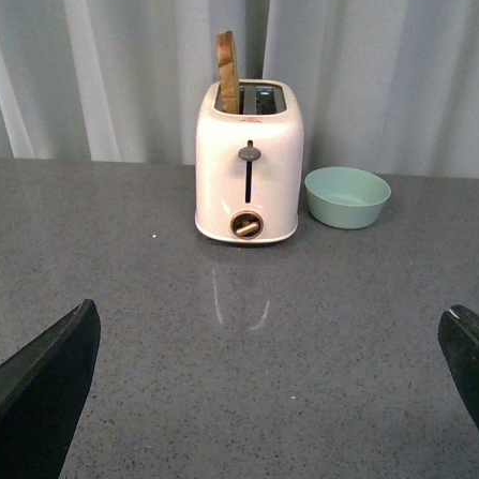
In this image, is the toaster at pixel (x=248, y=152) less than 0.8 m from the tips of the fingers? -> Yes.
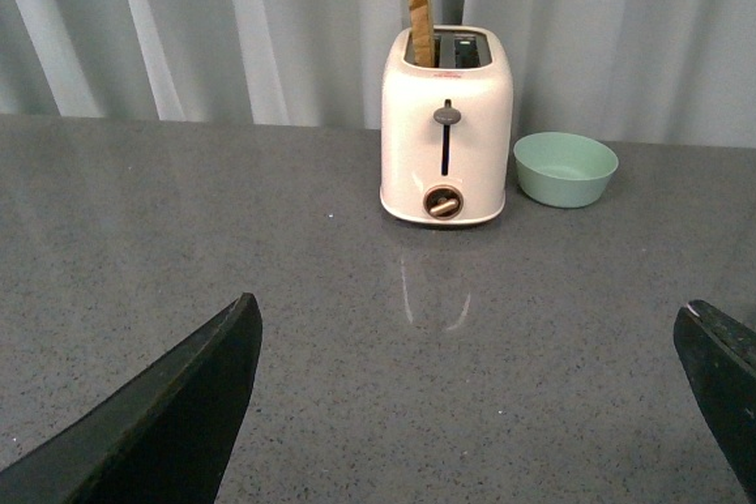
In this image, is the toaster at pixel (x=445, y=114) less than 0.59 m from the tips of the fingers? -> Yes.
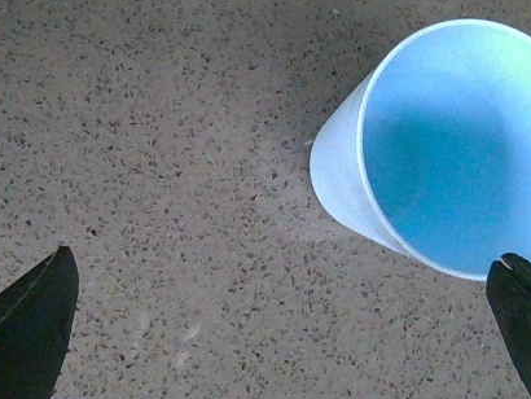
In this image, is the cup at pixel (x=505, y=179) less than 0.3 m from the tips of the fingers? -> Yes.
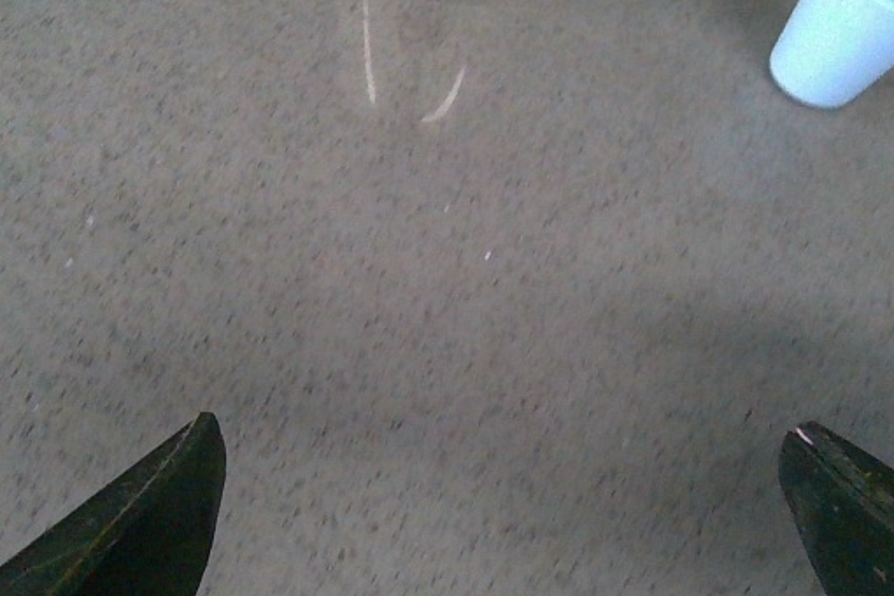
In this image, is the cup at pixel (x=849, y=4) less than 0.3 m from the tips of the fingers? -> No.
